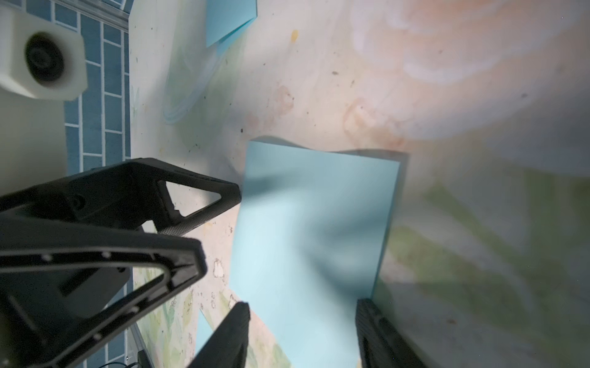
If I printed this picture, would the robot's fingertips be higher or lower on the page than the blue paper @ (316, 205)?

The robot's fingertips are lower in the picture.

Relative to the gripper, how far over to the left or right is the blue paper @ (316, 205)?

0.4 inches right or so.

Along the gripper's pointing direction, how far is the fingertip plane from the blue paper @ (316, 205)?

The blue paper @ (316, 205) is 1.5 inches ahead.

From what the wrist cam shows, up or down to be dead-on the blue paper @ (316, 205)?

The gripper should go up.

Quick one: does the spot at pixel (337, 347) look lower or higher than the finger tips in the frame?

In the frame, the spot at pixel (337, 347) appears lower than the finger tips.

